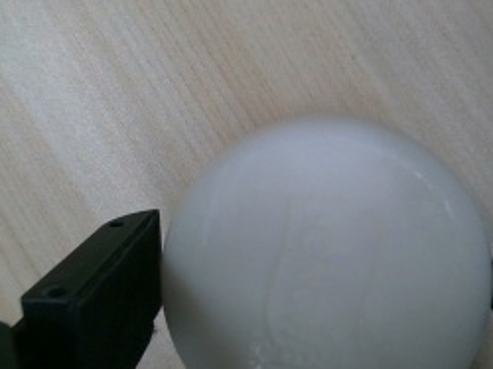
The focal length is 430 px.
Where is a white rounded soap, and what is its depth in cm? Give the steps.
Pixel: (326, 263)
Endpoints: (164, 277), (490, 277)
Size in pixels = 490 - 164 = 326 px
True size: about 5.7 cm
Distance = focal length * true size / size in pixels = 430 * 5.7 / 326 = 7.5 cm
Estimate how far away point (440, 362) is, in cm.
8.0
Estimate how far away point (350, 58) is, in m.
0.11
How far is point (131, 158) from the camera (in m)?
0.11
